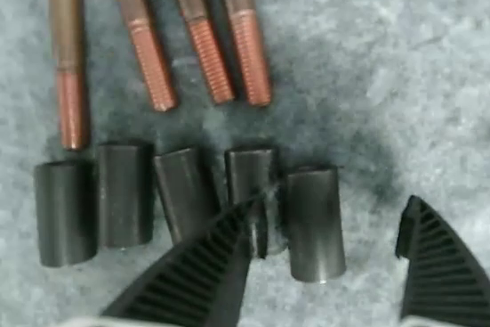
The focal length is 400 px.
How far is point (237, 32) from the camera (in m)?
0.13
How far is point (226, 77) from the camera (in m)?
0.13
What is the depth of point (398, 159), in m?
0.13
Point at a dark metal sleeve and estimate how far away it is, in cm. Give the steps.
Position in the image: (313, 218)
Edge pixels: (308, 169), (319, 281)
Size in the image = sqrt((319 - 308)**2 + (281 - 169)**2) = 113 px
True size ~ 3.5 cm
Distance = focal length * true size / size in the image = 400 * 3.5 / 113 = 12.4 cm
